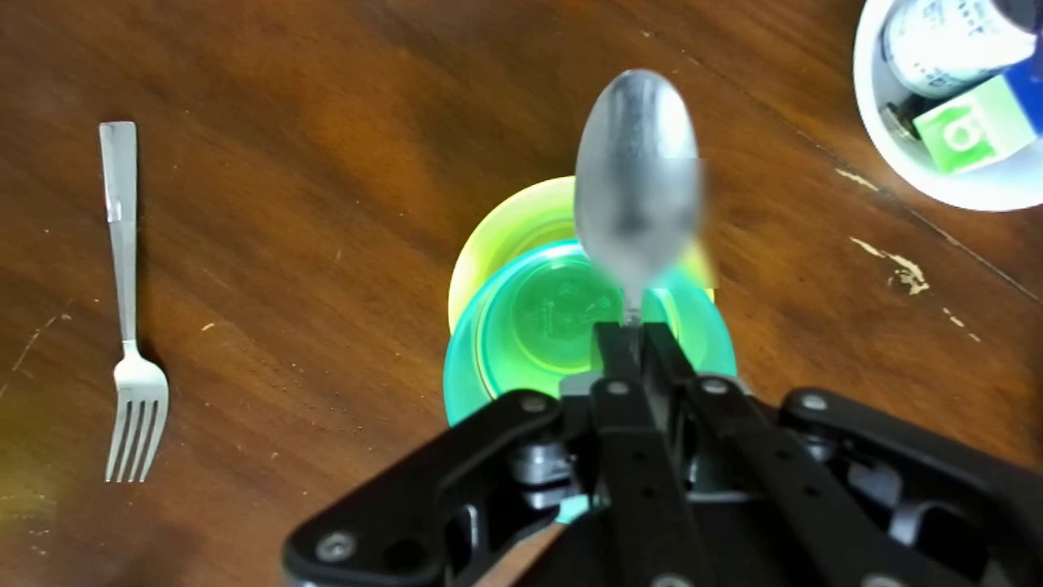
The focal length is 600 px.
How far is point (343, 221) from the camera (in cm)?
31.3
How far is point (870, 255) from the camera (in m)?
0.311
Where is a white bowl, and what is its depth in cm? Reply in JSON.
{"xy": [997, 188], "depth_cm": 27.6}
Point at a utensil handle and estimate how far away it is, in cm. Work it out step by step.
Pixel: (117, 133)
Endpoints: (116, 122), (136, 327)
Size in pixels = √((136 - 116)² + (327 - 122)²) = 206 px
True size ≈ 10.7 cm
Depth = focal length · true size / size in pixels = 600 · 10.7 / 206 = 31.2 cm
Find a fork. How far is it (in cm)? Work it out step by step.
Pixel: (143, 396)
Endpoints: (131, 122), (137, 480)
Size in pixels = √((137 - 131)² + (480 - 122)²) = 358 px
True size ≈ 19.2 cm
Depth = focal length · true size / size in pixels = 600 · 19.2 / 358 = 32.2 cm
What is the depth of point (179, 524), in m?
0.332
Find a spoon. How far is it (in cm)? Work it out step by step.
Pixel: (639, 198)
Endpoints: (631, 326), (644, 70)
Size in pixels = √((644 - 631)² + (326 - 70)²) = 256 px
True size ≈ 6.9 cm
Depth = focal length · true size / size in pixels = 600 · 6.9 / 256 = 16.2 cm
